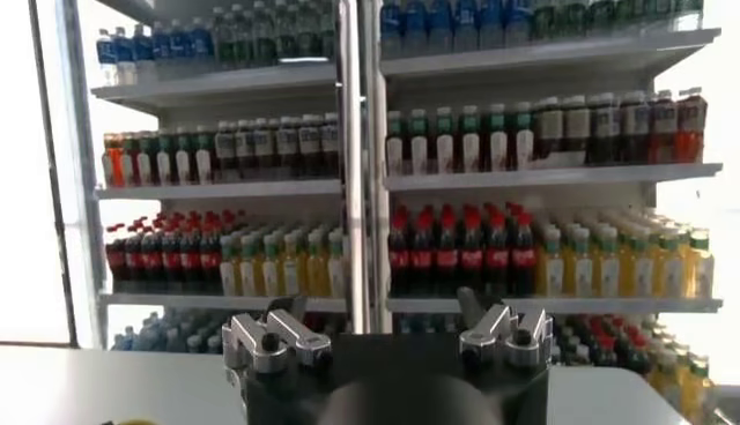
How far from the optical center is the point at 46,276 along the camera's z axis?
2.16 metres

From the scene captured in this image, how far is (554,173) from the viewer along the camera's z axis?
3.370 ft

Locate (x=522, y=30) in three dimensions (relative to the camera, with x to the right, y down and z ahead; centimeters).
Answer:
(42.0, -52.9, 108.0)

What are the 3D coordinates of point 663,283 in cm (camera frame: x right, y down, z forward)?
(76.2, 17.5, 100.1)

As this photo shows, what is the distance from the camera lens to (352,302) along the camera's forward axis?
1036 mm

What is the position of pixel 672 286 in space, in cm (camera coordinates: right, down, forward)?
(78.3, 18.3, 99.8)

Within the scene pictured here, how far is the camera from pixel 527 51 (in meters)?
1.05

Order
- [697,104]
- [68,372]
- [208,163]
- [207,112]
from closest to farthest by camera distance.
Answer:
[68,372] < [697,104] < [208,163] < [207,112]

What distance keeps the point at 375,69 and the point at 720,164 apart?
92.8cm

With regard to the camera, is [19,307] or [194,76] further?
[19,307]

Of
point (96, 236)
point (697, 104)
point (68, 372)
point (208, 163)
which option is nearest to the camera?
point (68, 372)

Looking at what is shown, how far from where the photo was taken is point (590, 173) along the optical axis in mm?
1009

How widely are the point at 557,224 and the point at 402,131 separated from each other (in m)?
0.55

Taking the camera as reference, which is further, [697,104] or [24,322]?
[24,322]

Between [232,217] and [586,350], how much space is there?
47.19 inches

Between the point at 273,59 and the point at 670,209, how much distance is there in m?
1.36

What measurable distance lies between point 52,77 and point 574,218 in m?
2.39

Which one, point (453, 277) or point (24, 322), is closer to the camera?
point (453, 277)

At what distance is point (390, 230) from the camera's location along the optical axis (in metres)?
1.15

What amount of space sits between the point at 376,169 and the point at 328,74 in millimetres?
322

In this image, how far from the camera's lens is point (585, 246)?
1.03m

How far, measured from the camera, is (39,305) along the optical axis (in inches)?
86.29

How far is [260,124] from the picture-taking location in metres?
1.21
